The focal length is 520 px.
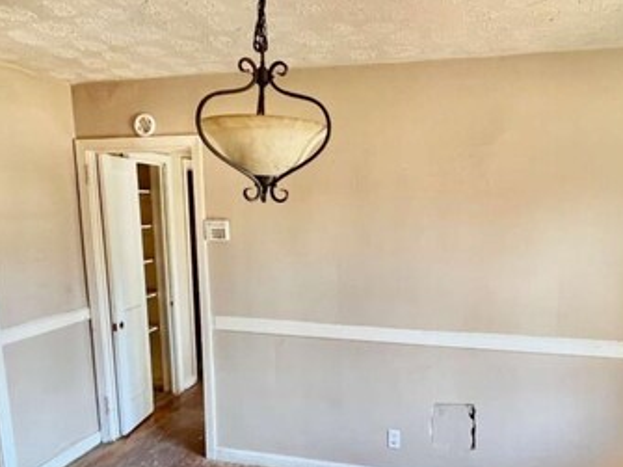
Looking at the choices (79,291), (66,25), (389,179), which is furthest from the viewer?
(79,291)

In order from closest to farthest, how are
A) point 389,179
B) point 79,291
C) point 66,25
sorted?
point 66,25 < point 389,179 < point 79,291

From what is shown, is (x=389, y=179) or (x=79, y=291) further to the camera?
(x=79, y=291)

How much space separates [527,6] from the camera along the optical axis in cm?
200

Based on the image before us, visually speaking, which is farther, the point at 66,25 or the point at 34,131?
the point at 34,131

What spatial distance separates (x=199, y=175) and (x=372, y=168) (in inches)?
41.6

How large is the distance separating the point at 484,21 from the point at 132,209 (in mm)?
2696

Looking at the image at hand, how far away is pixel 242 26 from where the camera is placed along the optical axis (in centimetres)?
231

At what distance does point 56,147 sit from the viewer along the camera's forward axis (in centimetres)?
340

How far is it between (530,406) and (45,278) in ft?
9.63

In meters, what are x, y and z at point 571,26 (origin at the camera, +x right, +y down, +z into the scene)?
(1.10, -0.85, 2.22)

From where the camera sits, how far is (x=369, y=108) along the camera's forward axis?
2.88 m

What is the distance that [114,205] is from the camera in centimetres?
363

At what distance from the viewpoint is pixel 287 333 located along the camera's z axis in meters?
3.12

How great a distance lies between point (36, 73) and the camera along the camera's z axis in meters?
3.23

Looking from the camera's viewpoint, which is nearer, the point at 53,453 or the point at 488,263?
the point at 488,263

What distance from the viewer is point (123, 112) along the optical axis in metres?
3.40

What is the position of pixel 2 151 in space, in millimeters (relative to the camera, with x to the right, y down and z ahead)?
(-1669, -420, 3043)

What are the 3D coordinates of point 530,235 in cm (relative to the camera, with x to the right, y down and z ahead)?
(114, 2, 260)

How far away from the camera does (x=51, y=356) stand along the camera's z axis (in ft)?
10.7

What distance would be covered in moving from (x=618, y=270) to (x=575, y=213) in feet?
1.17

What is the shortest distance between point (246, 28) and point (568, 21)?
4.35 feet

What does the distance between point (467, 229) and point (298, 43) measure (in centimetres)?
124
